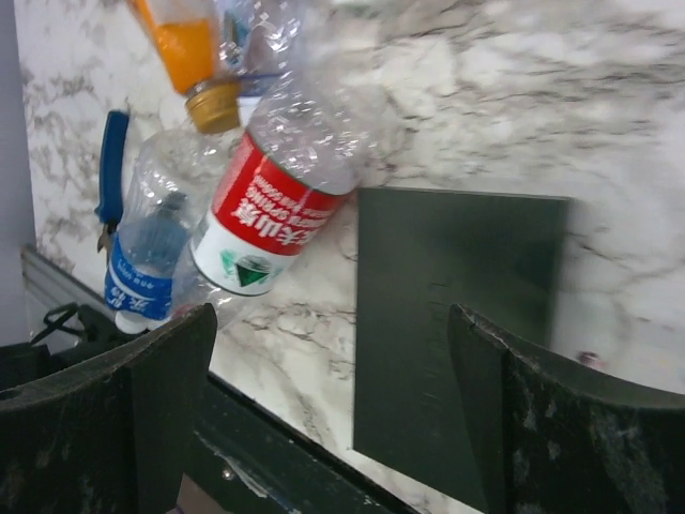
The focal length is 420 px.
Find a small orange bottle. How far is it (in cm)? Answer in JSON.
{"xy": [182, 27], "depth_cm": 24.3}
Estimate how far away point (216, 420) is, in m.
0.383
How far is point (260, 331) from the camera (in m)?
0.325
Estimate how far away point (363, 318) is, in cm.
23.3
